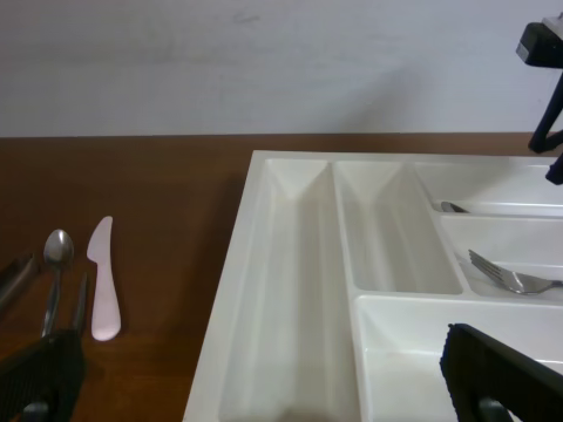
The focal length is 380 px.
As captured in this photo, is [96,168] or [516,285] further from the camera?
[96,168]

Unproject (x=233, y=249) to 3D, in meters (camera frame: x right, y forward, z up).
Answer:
(-0.034, 0.266, -0.027)

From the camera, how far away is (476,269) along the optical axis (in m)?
0.358

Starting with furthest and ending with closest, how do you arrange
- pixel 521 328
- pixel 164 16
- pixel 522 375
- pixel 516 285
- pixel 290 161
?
pixel 164 16, pixel 290 161, pixel 516 285, pixel 521 328, pixel 522 375

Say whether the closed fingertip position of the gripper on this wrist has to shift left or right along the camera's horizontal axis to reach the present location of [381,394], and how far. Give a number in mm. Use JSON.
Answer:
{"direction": "right", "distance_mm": 72}

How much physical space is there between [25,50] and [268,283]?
0.508 meters

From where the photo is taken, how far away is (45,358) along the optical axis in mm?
78

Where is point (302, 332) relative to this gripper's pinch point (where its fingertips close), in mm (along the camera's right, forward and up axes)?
(20, 205, -61)

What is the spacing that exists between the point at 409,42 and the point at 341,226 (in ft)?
1.121

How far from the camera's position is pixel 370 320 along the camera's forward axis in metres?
0.269

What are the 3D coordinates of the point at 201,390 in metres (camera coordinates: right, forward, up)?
(-0.035, 0.164, -0.078)

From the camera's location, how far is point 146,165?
0.524m

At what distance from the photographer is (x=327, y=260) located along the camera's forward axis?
36.9 cm

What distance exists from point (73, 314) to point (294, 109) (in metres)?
0.413

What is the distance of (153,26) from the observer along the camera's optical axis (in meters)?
0.519

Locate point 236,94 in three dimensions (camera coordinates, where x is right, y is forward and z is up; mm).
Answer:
(-68, 569, 175)

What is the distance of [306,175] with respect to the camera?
43.1cm

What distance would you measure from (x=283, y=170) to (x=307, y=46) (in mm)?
216

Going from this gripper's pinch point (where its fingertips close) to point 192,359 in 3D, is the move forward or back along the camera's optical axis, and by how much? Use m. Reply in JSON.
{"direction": "forward", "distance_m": 0.183}

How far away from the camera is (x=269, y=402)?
0.822 ft

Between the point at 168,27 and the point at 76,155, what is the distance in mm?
227

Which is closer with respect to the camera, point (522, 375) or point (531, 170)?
point (522, 375)

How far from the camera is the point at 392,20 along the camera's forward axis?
0.516 metres

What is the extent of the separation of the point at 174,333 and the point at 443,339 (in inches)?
7.92

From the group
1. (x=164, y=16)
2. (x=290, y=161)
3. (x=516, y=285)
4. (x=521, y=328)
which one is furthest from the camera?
(x=164, y=16)

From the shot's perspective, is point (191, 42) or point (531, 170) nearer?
point (531, 170)

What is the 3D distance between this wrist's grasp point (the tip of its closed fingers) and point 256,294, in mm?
196
